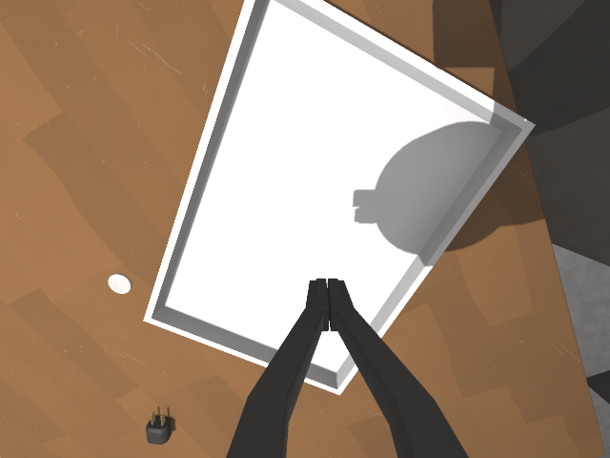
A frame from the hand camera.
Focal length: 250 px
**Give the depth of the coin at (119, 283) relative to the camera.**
10.3 inches

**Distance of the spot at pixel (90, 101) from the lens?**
8.2 inches

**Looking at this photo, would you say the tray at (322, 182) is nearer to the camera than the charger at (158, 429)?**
Yes

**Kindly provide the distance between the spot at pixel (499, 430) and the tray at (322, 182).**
15.8 inches

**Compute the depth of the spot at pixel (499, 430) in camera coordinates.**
12.7 inches

